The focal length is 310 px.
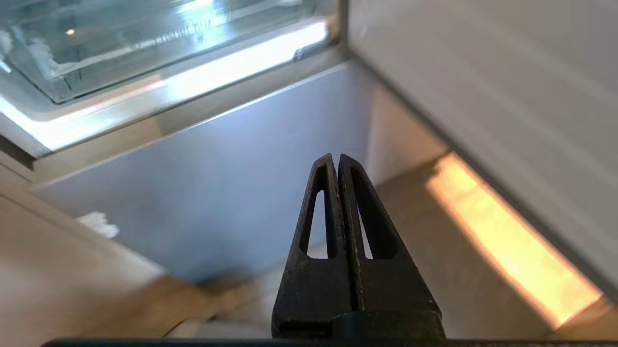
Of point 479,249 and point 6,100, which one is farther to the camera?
point 479,249

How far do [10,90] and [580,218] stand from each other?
70.4cm

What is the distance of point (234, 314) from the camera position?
1080mm

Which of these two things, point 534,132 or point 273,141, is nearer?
point 534,132

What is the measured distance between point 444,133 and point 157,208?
1.783ft

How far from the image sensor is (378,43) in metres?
0.451

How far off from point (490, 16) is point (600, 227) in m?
0.219

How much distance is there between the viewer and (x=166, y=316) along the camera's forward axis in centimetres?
109.8

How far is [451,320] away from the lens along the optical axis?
1.014m

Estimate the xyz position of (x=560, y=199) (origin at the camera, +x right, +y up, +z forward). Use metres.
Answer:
(0.248, -0.024, 0.303)

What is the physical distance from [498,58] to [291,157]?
18.12 inches

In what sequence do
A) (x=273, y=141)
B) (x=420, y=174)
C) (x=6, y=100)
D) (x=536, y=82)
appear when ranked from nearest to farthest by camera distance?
(x=536, y=82) < (x=6, y=100) < (x=273, y=141) < (x=420, y=174)

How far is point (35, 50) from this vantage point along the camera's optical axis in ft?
1.397

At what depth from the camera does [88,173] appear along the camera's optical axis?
49.2 centimetres

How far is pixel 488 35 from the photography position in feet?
0.970

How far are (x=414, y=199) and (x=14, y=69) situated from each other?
3.917 ft

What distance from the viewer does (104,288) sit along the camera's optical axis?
89.0cm

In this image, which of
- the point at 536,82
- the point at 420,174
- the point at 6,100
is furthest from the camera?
the point at 420,174

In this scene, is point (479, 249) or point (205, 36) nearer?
point (205, 36)

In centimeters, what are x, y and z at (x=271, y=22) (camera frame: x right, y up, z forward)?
(-7.1, 27.5, 55.6)

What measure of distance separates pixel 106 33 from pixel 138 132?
0.154 metres

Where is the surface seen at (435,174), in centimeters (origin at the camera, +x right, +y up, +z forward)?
(52.3, 0.0, 129.5)

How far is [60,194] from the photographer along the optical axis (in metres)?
0.494
